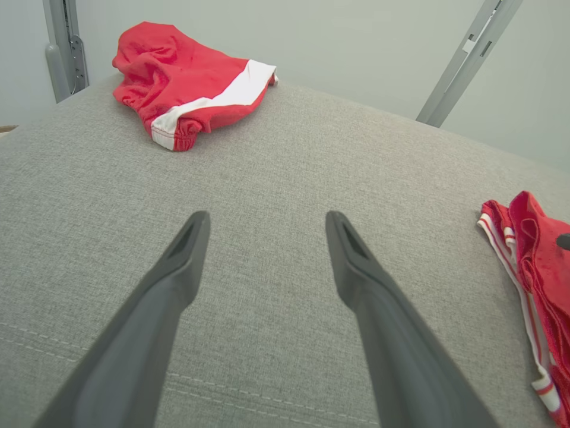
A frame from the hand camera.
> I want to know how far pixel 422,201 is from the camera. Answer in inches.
12.0 inches
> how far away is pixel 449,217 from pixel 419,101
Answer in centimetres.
61.1 centimetres
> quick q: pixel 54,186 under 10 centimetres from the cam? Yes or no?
no
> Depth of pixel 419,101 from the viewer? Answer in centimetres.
79.0 centimetres
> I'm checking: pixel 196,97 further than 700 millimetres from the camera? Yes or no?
no
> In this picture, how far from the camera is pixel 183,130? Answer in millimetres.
243 millimetres
